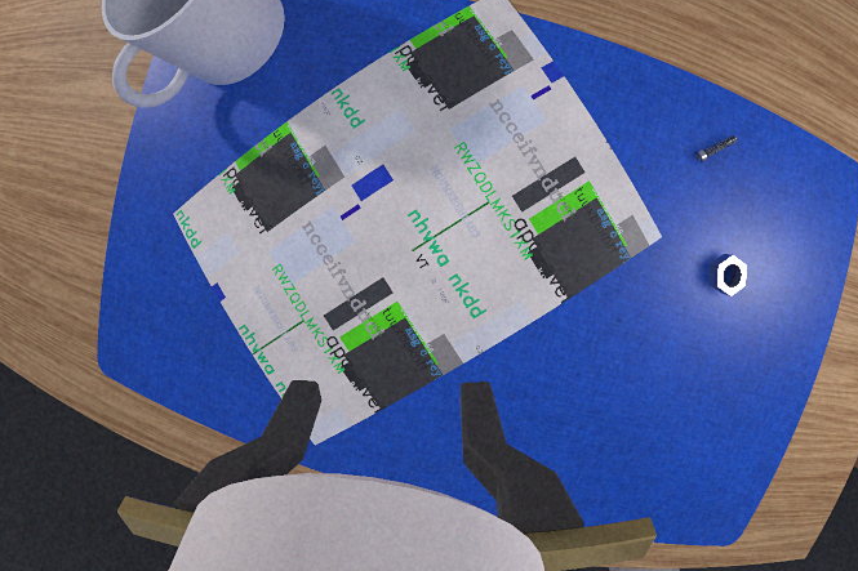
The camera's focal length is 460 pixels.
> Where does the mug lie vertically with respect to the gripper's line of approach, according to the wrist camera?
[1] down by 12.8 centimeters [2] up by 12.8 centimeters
[2] up by 12.8 centimeters
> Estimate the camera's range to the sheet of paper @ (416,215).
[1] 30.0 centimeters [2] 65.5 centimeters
[1] 30.0 centimeters
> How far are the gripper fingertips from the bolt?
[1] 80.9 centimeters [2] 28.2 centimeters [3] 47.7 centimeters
[2] 28.2 centimeters
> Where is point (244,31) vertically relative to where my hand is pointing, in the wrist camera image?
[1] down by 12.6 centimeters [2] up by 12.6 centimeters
[2] up by 12.6 centimeters
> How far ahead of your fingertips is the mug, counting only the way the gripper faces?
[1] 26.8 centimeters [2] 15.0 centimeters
[2] 15.0 centimeters
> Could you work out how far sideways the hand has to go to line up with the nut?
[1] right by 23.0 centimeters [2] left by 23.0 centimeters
[1] right by 23.0 centimeters
